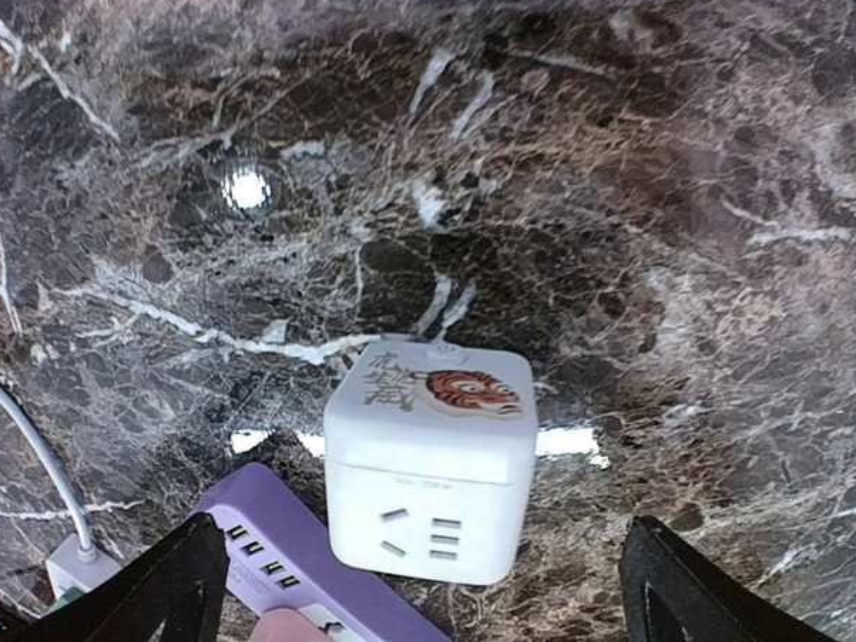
If the arm slides the white cube plug near (429, 424) to the left in the image, does that move it away from or toward the pink plug near (284, 624)?
Options: toward | away from

toward

If this photo were turned upside down, which would then appear lower in it: the white cube plug near (429, 424) or the pink plug near (284, 624)?
Options: the white cube plug | the pink plug

the white cube plug

In a camera coordinate system whose z axis points into the scene, would the purple power strip near (284, 567) sit at a lower z than the white cube plug near (429, 424)?
Options: no | yes

no

With +z pointing forward from the camera, does the white cube plug near (429, 424) have the greater z coordinate compared with the pink plug near (284, 624)?
Options: no | yes

no

After a quarter turn to the right, which edge would the pink plug near (284, 624) be closer to, the top or bottom?
Options: top | bottom

top

If the purple power strip near (284, 567) tows the white cube plug near (429, 424) behind it, which way is the pair heading in the image, left or right?
Options: left | right

left

